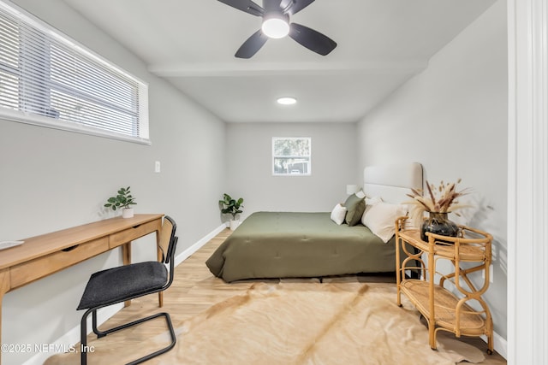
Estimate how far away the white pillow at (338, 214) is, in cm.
306.8
